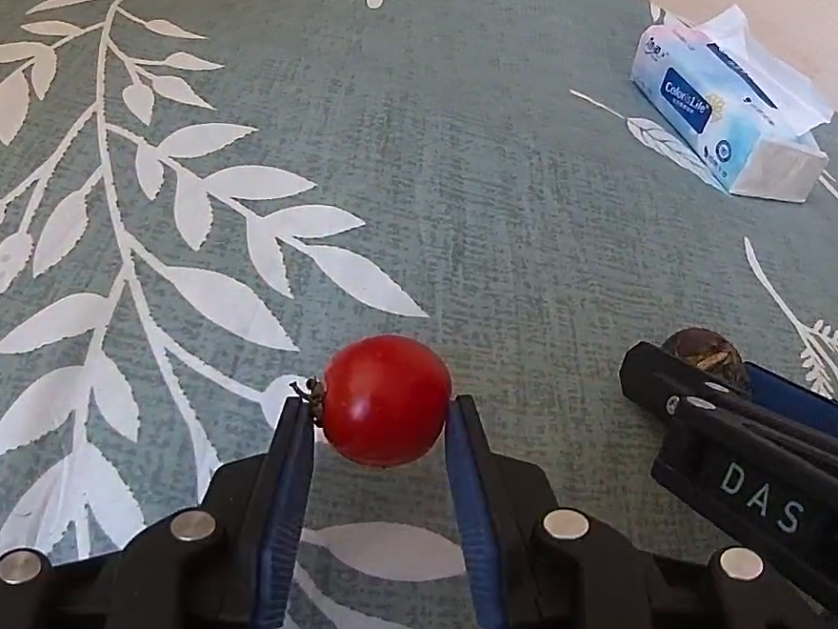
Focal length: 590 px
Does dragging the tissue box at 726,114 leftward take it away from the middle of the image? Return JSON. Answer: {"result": "no"}
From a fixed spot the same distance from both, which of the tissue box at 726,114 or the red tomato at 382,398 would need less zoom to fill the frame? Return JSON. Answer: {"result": "the tissue box"}
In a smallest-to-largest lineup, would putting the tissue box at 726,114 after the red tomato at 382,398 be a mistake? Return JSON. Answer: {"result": "no"}
